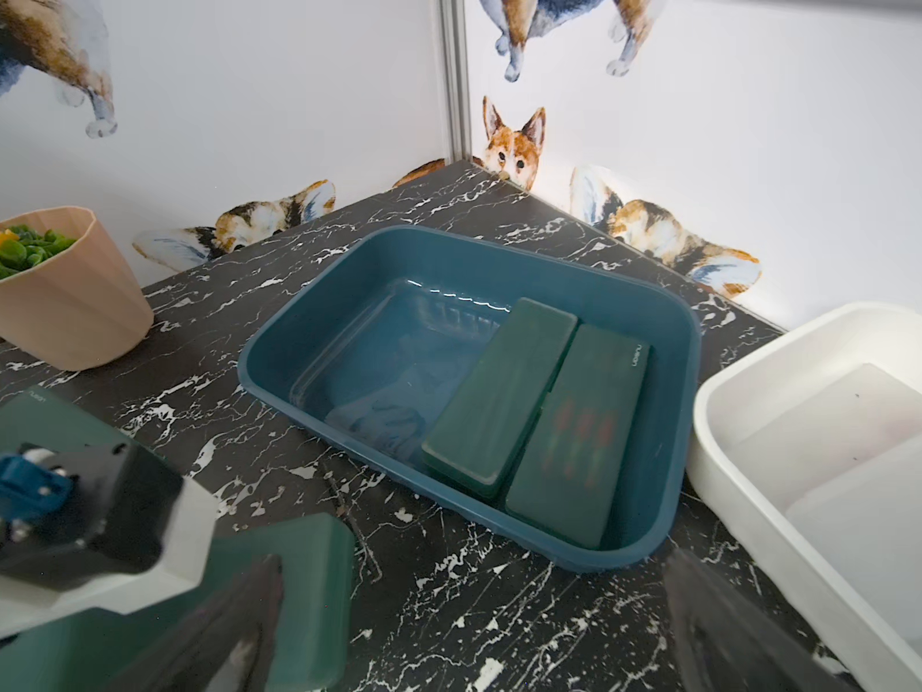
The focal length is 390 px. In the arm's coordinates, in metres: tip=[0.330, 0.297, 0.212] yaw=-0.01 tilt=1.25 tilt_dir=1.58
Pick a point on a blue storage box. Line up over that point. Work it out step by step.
Blue storage box: pixel (361, 358)
Going straight down, the gripper lands at: (490, 686)
Error right in the picture ≈ -0.133 m
Error up in the picture ≈ 0.252 m
Picture right, in the arm's axes = (cos(yaw), sin(yaw)) = (cos(-0.01), sin(-0.01)) = (1.000, -0.010)
Picture up, in the arm's axes = (-sin(yaw), cos(yaw)) = (0.010, 1.000)
Move = error right · picture right + error up · picture up = -0.133 · (1.000, -0.010) + 0.252 · (0.010, 1.000) = (-0.130, 0.253) m
New position = tip + move = (0.330, 0.297) + (-0.130, 0.253) = (0.200, 0.550) m
Distance to move = √((-0.130)² + 0.253²) = 0.284 m
Lined up to begin with (within 0.02 m)? 0.284 ≥ 0.02, so no
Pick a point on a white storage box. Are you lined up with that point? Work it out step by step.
White storage box: pixel (872, 376)
Going straight down, the gripper lands at: (490, 686)
Error right in the picture ≈ 0.329 m
Error up in the picture ≈ 0.189 m
Picture right, in the arm's axes = (cos(yaw), sin(yaw)) = (cos(-0.01), sin(-0.01)) = (1.000, -0.010)
Picture up, in the arm's axes = (-sin(yaw), cos(yaw)) = (0.010, 1.000)
Move = error right · picture right + error up · picture up = 0.329 · (1.000, -0.010) + 0.189 · (0.010, 1.000) = (0.331, 0.186) m
New position = tip + move = (0.330, 0.297) + (0.331, 0.186) = (0.661, 0.483) m
Distance to move = √(0.331² + 0.186²) = 0.380 m
Lined up (within 0.02 m)? 0.380 ≥ 0.02, so no
